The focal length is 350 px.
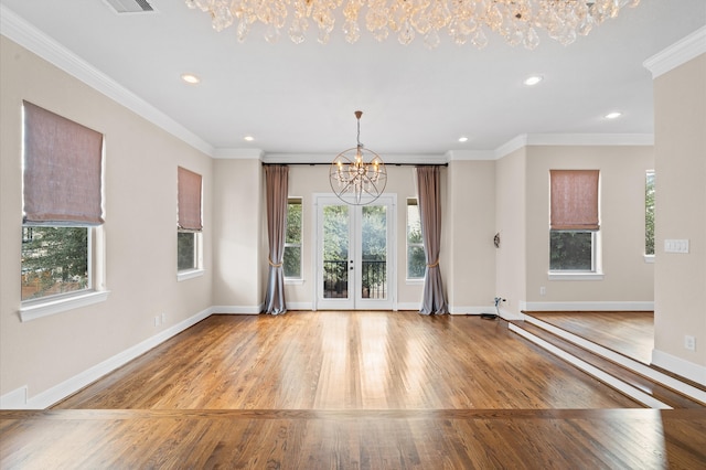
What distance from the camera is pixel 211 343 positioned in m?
4.48

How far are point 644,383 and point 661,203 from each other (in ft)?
5.06

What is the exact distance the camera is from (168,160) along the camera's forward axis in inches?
184

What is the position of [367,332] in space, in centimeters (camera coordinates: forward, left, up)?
(504, -22, -141)

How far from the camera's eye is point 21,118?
2.56 meters

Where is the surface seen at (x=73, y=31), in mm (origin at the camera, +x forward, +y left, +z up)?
(2609, 2092, 1523)

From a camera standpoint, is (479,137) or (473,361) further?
(479,137)

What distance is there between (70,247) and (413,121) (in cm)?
400

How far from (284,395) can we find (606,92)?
4.42 meters

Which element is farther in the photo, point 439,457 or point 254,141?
point 254,141

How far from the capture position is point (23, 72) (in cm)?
258

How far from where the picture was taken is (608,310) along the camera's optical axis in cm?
529

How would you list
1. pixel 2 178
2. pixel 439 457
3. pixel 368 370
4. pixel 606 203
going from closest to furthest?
pixel 439 457
pixel 2 178
pixel 368 370
pixel 606 203

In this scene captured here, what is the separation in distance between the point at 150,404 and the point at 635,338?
4.98 m

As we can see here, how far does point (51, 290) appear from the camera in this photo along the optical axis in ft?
9.59

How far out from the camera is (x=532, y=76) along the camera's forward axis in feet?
10.9

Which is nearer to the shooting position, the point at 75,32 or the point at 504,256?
the point at 75,32

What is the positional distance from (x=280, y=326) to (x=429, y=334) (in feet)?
7.37

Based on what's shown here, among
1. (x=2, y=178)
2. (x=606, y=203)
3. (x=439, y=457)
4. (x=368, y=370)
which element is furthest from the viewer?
(x=606, y=203)

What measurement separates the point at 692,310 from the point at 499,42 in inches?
103

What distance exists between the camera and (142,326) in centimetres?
408

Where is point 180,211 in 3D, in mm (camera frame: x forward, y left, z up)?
(5031, 2491, 342)

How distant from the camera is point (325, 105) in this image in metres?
3.99
